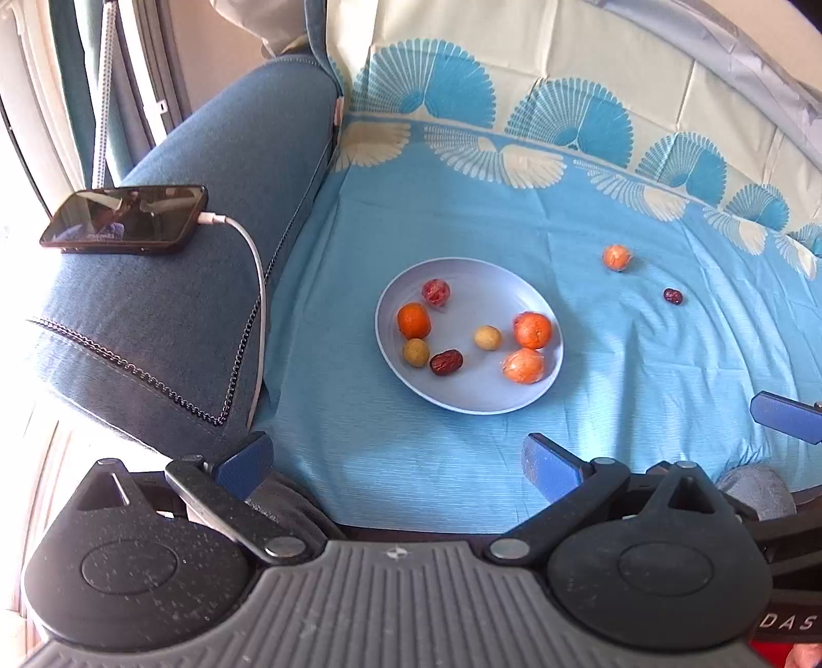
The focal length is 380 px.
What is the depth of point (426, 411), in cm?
34.2
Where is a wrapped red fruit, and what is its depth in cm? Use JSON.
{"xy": [435, 292], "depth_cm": 39.5}
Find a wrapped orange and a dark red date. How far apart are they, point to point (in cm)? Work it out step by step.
Wrapped orange: pixel (523, 366), depth ≈ 34.7 cm
Dark red date: pixel (446, 363), depth ≈ 35.4 cm
Offset in the image plane ≈ 7.3 cm
Depth offset = 35.4 − 34.7 = 0.7 cm
Straight-line distance = √(offset in the image plane² + depth offset²) = √(7.3² + 0.7²) = 7.3 cm
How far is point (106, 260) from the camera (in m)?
0.222
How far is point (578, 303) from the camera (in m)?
0.436
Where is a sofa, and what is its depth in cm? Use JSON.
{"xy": [170, 288], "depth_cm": 23.7}
